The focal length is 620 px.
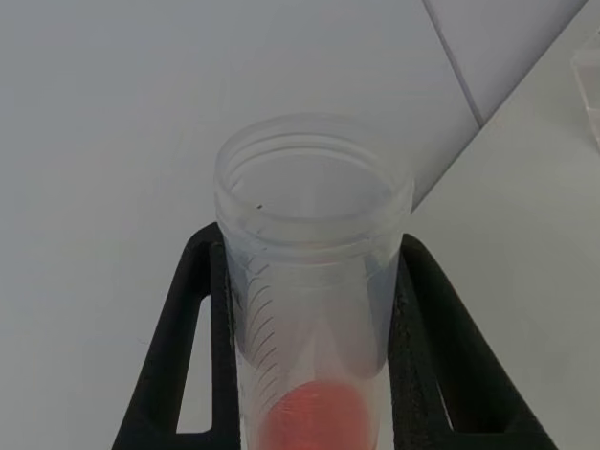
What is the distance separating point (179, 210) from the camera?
34.9cm

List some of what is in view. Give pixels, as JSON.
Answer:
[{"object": "test tube", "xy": [312, 346]}]

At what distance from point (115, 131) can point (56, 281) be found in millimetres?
84

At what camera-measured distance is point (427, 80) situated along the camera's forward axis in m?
0.443

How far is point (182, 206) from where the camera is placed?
0.350 m

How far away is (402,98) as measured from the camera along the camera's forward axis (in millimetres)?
434

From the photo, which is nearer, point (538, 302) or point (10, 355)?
point (10, 355)

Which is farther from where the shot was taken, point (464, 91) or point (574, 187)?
point (464, 91)

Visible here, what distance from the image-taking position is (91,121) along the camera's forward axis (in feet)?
1.013

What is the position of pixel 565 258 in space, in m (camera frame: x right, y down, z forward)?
(0.152, 0.020, 0.366)

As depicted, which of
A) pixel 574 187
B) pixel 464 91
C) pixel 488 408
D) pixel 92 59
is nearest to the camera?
pixel 488 408

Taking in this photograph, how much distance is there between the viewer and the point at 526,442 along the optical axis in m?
0.076

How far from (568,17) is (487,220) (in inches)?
8.23

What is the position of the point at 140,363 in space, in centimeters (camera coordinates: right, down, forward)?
(-9.5, 8.2, 35.7)

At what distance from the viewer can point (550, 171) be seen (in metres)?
0.413

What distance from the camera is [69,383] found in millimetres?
332

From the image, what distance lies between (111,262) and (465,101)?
28.7cm

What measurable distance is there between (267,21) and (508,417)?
314 mm
